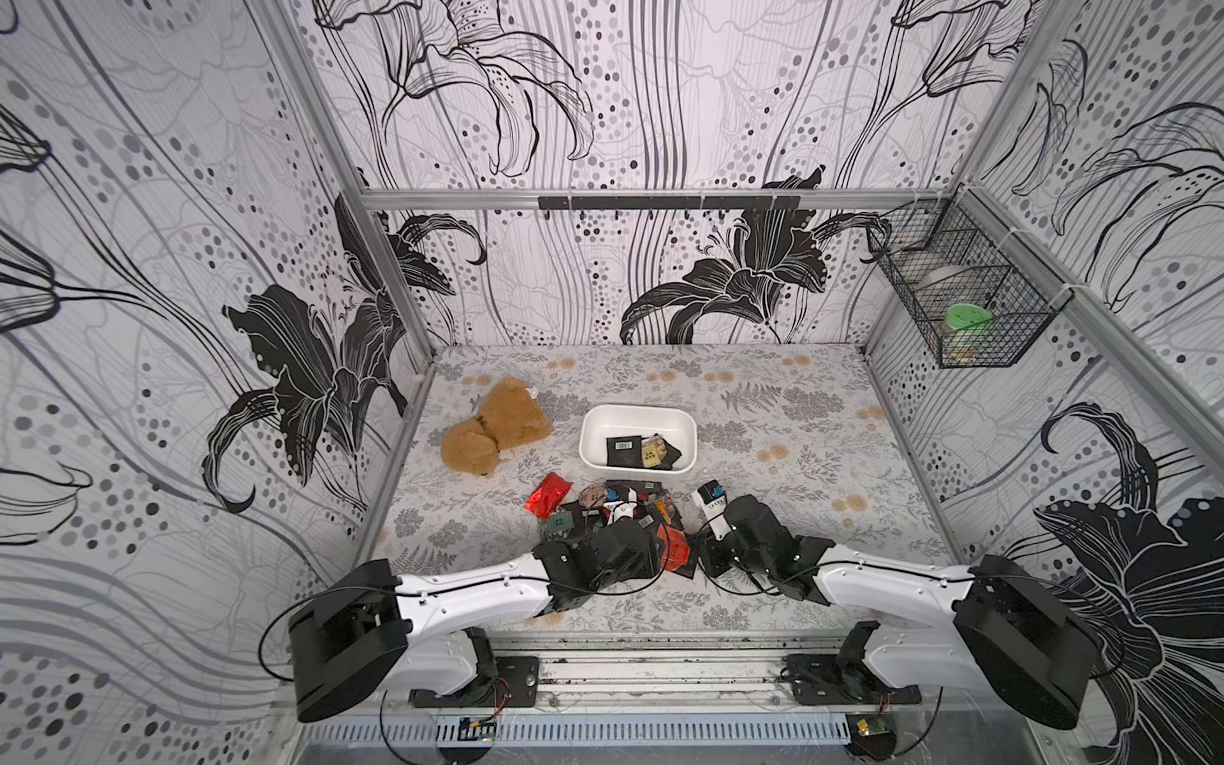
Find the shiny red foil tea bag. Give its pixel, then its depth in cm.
(546, 498), 94.3 cm
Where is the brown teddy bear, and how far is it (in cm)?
(512, 415), 97.1 cm
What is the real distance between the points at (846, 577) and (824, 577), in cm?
2.8
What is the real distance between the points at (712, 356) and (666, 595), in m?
0.617
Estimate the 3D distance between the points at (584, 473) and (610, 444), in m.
0.086
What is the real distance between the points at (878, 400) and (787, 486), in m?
0.355
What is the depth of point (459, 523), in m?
0.941
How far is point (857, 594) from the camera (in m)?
0.565
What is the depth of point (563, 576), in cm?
59.1
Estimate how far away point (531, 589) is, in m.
0.544
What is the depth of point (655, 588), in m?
0.848
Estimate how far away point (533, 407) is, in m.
0.984
